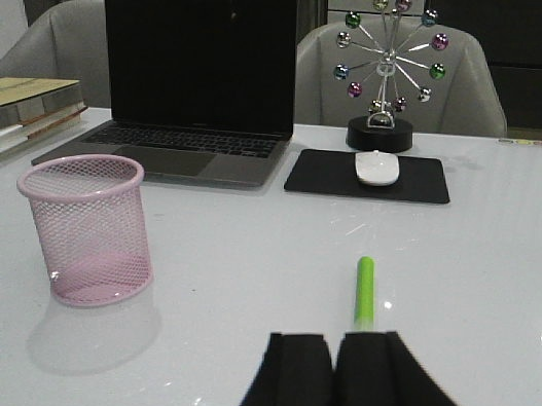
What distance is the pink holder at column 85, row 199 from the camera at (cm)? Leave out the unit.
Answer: 36.8
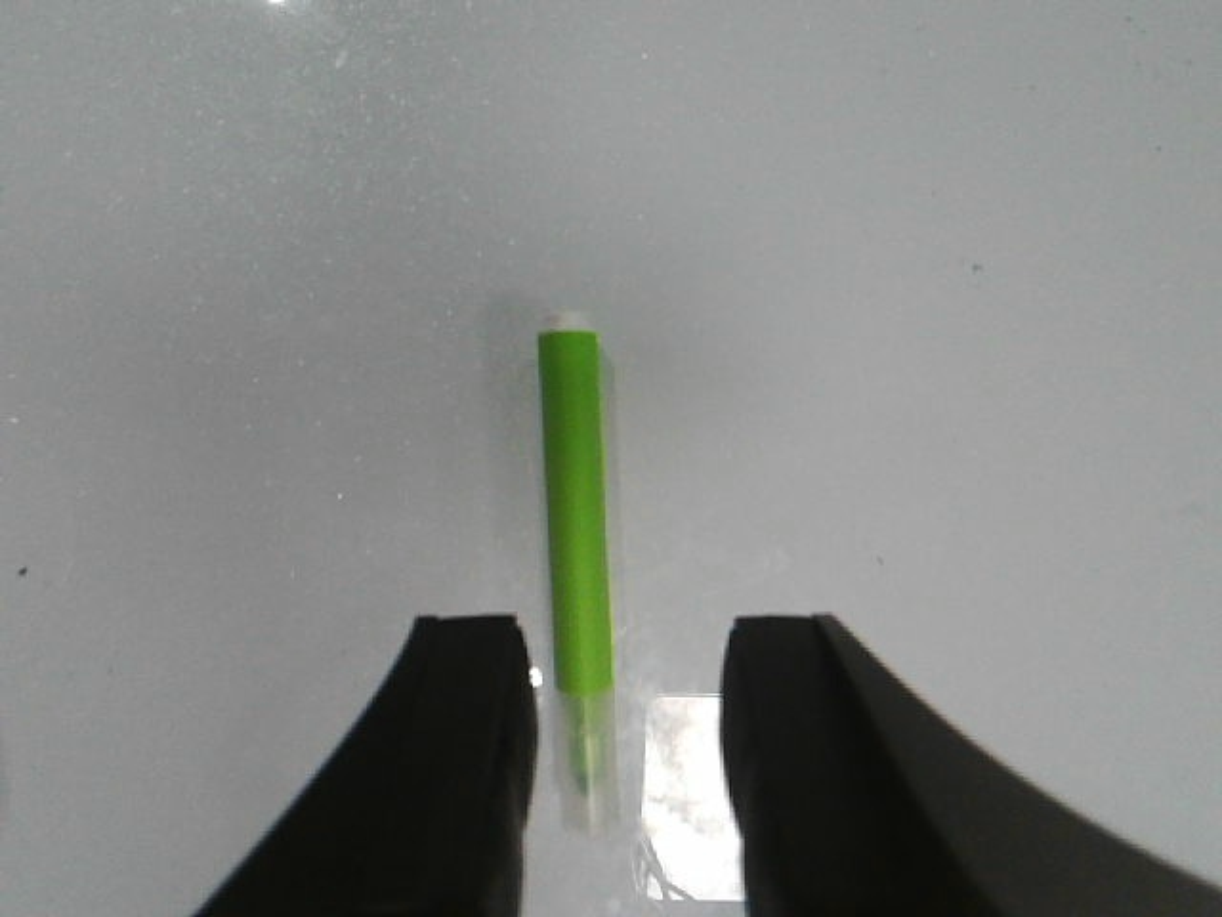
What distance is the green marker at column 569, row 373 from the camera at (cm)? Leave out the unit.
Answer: 24.0
